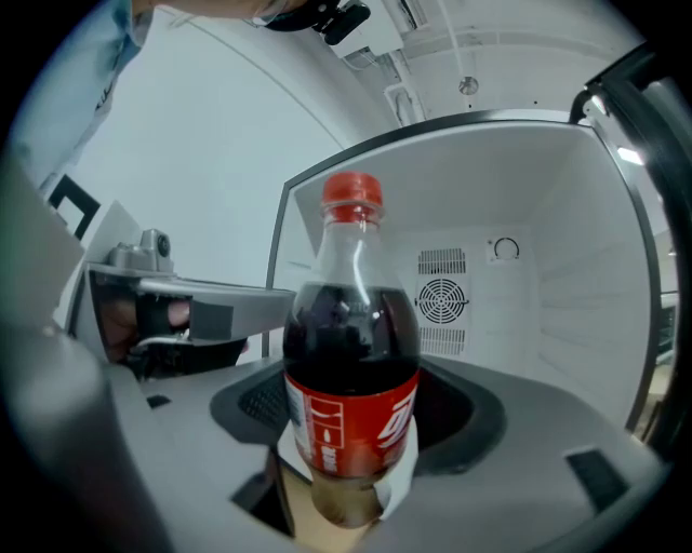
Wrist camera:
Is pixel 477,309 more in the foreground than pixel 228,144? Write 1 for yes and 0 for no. 1
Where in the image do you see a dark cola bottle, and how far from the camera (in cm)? 351,358, 6 centimeters
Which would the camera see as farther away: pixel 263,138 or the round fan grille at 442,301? Pixel 263,138
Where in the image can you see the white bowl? Not in frame
